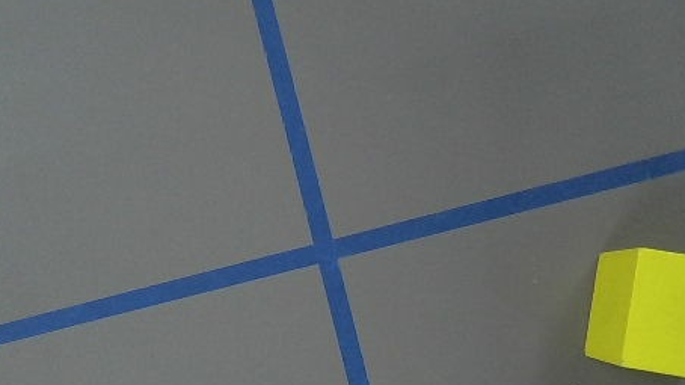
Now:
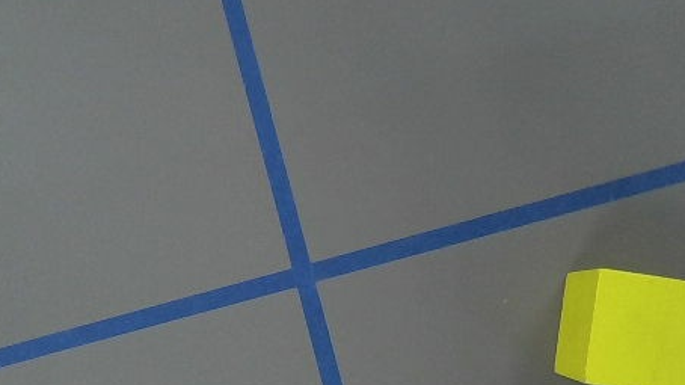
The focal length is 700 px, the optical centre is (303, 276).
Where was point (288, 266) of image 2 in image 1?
[310, 242]
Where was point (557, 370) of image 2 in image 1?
[588, 353]
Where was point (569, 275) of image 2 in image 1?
[603, 255]
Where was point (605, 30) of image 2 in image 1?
[645, 0]
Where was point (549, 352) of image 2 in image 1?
[580, 334]
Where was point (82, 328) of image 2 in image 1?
[94, 304]
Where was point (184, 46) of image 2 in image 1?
[204, 10]
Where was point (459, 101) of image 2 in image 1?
[490, 72]
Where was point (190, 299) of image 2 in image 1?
[207, 275]
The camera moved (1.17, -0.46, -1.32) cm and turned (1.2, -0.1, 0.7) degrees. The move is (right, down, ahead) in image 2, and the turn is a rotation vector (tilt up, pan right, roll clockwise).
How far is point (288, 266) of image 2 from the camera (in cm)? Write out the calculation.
Match in image 1: (310, 242)
Lens distortion: small
Without the rotation = (310, 242) rotated by (-1.2, 0.1, -0.7) degrees = (311, 257)
Shift in x = 311 - 288 = 23 px
Pixels from centre = 311 - 303 = 8 px
Depth = (focal length * move right - pixels from centre * move ahead) / shift = (700 * 1.17 - 8 * (-1.32)) / 23 = (819 - (-10.56)) / 23 = 829.56 / 23 = 36.1 cm
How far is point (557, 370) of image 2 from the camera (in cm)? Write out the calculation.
Match in image 1: (588, 353)
Lens distortion: small
Without the rotation = (588, 353) rotated by (-1.2, 0.1, -0.7) degrees = (591, 364)
Shift in x = 591 - 557 = 34 px
Pixels from centre = 591 - 303 = 288 px
Depth = (focal length * move right - pixels from centre * move ahead) / shift = (700 * 1.17 - 288 * (-1.32)) / 34 = (819 - (-380.16)) / 34 = 1199.16 / 34 = 35.3 cm
